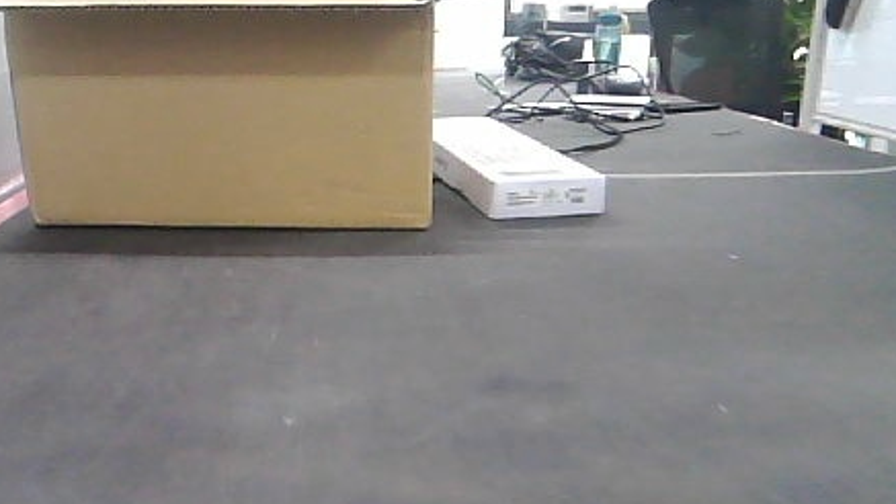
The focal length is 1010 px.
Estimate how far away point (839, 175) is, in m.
1.425
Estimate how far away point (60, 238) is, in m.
1.094
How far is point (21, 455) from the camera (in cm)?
58.9
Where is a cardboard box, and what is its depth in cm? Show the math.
Pixel: (171, 109)
Endpoints: (17, 111), (431, 111)
Apparent size = 431 - 17 = 414 px
Physical size: about 44.2 cm
Depth = focal length * physical size / apparent size = 1010 * 44.2 / 414 = 107.8 cm
